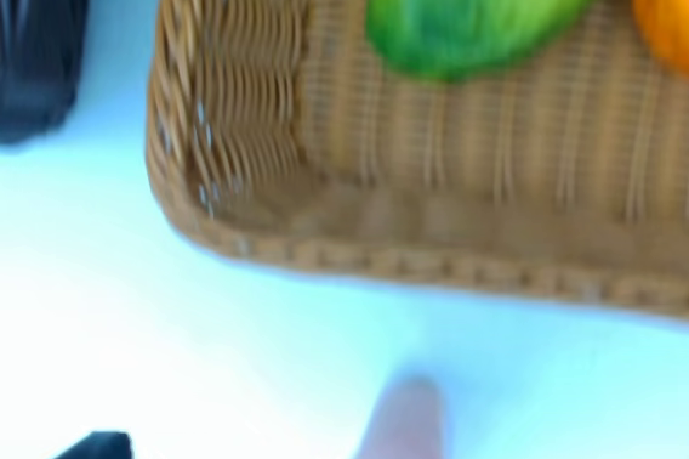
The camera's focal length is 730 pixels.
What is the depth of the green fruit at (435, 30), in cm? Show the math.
Physical span ~ 6.1 cm
Endpoints: (366, 30), (563, 30)
Span in pixels = 563 - 366 = 197 px
Depth = focal length * physical span / span in pixels = 730 * 6.1 / 197 = 22.6 cm
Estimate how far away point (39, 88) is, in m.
0.246
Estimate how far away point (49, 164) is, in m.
0.298
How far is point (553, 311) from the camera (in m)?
0.288
